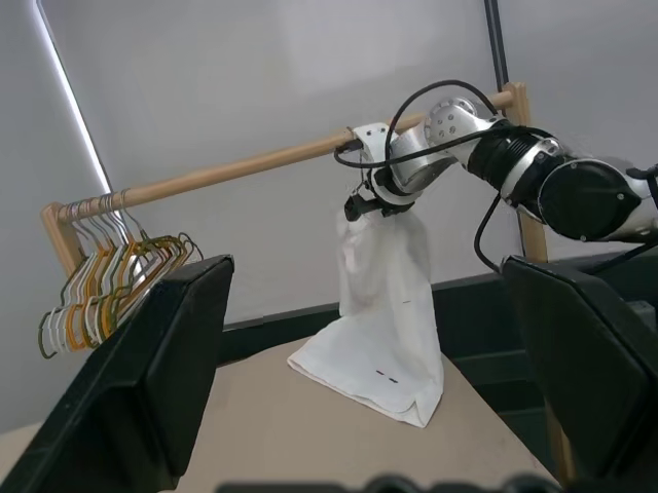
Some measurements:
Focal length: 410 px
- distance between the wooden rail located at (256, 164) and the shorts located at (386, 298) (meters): 0.30
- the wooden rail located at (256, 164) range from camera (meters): 0.66
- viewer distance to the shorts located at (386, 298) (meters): 0.59
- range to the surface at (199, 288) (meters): 0.08
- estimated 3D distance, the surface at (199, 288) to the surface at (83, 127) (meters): 1.38
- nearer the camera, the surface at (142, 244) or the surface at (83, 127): surface at (142, 244)
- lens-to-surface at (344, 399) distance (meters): 0.50
